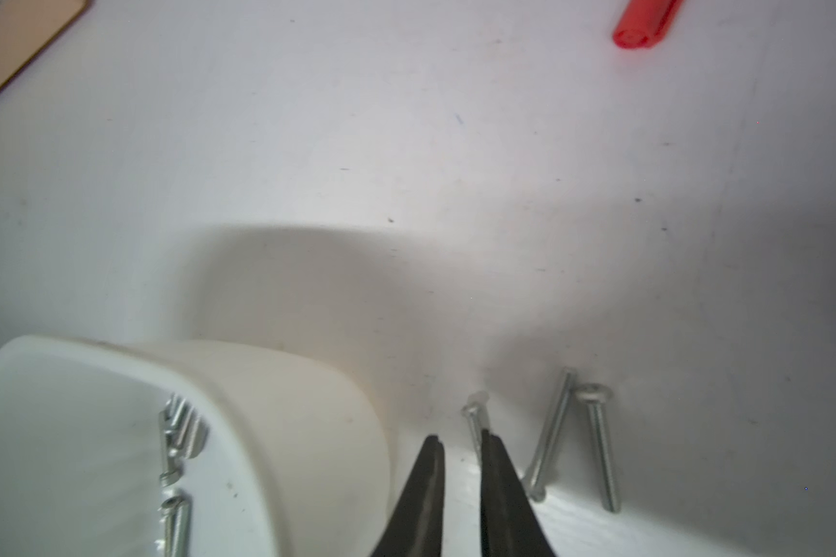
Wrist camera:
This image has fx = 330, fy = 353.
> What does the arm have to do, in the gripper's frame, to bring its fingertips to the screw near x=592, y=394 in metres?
I'd say 0.044 m to the right, 0.009 m up and 0.013 m forward.
